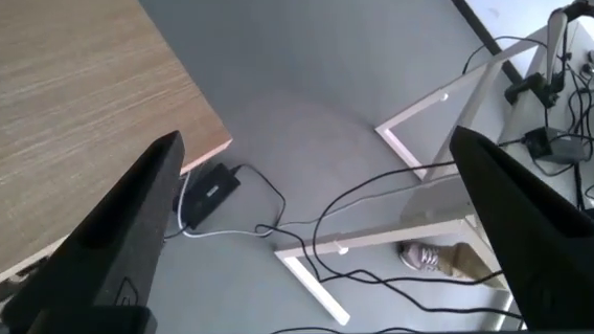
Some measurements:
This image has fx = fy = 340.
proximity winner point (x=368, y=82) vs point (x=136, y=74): Point (x=136, y=74)
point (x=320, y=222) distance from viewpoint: 125 centimeters
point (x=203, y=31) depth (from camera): 127 centimeters
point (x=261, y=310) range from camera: 106 centimeters
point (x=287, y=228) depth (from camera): 118 centimeters
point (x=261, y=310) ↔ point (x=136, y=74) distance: 90 centimeters
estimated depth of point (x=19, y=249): 25 centimeters
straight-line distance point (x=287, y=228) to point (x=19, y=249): 95 centimeters
